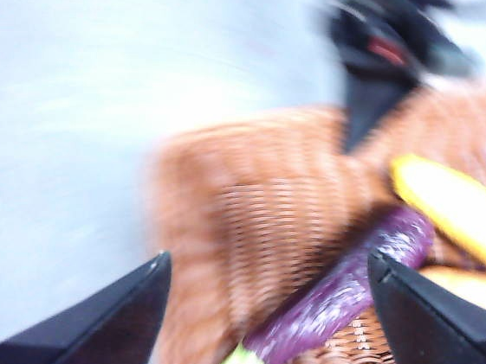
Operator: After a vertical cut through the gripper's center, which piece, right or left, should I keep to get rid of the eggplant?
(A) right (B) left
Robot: (B)
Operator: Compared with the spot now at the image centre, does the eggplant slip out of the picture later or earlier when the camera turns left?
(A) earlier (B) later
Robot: (A)
